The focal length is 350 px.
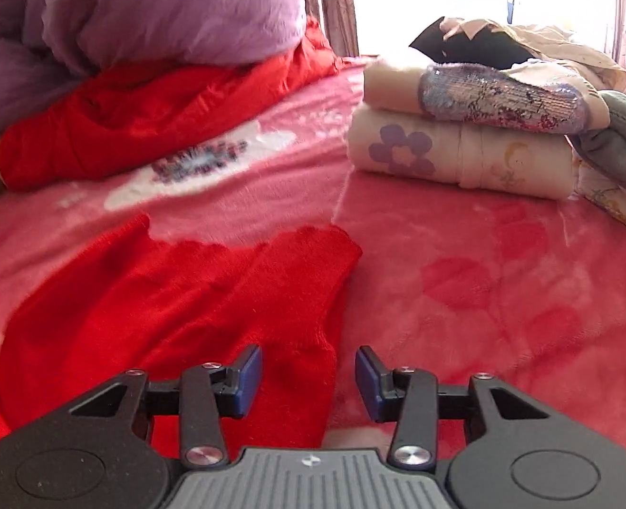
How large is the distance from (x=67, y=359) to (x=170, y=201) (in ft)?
0.594

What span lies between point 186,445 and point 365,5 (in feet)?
10.512

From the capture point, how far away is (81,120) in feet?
1.286

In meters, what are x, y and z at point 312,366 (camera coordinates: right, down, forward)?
(0.000, 0.043, 0.134)

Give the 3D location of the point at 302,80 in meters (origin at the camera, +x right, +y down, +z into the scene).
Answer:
(-0.018, -0.312, 0.581)

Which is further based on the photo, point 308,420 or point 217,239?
point 217,239

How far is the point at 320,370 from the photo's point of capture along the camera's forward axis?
0.132 metres

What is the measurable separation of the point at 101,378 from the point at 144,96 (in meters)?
0.389

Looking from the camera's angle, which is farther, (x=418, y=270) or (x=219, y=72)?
(x=219, y=72)

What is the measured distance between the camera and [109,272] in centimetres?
23.1

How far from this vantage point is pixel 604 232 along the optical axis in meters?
0.222

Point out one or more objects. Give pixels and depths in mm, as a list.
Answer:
- crumpled red cloth (141, 109): 407 mm
- patterned roll (497, 100): 222 mm
- purple quilt (146, 4): 321 mm

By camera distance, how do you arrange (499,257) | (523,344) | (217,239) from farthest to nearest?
(217,239)
(499,257)
(523,344)

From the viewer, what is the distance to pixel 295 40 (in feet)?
1.866

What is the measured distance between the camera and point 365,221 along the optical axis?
0.262 meters

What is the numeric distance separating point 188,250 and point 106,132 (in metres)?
0.268

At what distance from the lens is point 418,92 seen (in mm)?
246

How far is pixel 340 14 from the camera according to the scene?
1576 mm
